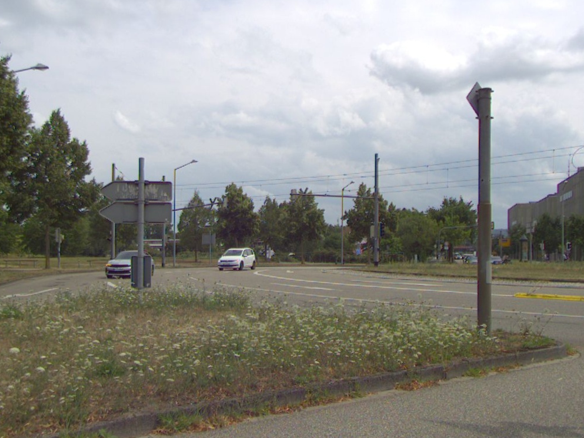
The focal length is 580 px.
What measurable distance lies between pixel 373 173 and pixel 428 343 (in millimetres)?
40267

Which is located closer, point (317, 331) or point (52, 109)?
point (317, 331)

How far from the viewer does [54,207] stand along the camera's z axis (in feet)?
142

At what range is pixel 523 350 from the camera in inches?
317

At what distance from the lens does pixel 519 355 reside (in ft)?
26.1

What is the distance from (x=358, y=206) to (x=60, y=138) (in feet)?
146

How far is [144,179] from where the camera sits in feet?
45.0

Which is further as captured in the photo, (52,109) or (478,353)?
(52,109)

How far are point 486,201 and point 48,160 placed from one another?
118 feet

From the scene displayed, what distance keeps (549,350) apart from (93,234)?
61156mm

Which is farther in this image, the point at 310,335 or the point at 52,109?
the point at 52,109

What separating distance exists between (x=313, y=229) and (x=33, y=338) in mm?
65981

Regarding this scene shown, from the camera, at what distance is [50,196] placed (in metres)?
37.5

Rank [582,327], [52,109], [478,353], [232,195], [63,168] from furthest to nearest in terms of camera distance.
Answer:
[232,195] > [52,109] > [63,168] > [582,327] > [478,353]

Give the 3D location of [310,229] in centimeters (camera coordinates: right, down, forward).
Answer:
(210, 131, 7407)

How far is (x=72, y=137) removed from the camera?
4178cm

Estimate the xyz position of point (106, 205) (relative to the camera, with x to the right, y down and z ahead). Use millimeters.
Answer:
(-4486, -321, 13598)

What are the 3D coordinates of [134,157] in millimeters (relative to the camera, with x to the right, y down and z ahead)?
(-3758, -1406, 13524)

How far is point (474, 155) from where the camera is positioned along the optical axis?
9290 mm

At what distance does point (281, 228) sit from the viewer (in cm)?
7339

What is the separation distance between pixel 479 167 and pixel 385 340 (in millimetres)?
3725

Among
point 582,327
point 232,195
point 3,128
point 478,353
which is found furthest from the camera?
point 232,195

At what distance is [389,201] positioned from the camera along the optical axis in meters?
78.9
